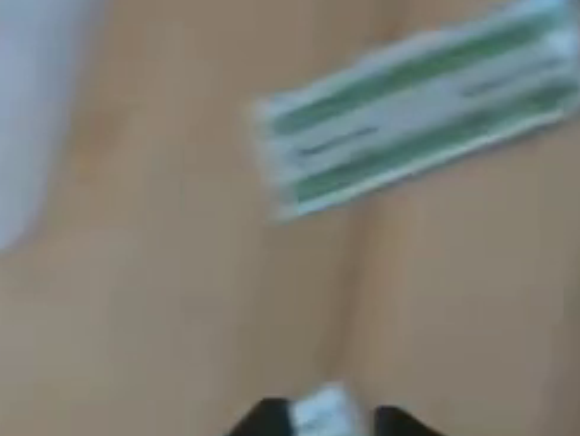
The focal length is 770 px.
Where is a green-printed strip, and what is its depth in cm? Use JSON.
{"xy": [526, 31], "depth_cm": 21.6}
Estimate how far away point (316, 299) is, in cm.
21.7
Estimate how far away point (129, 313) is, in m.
0.23
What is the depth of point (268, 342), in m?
0.22
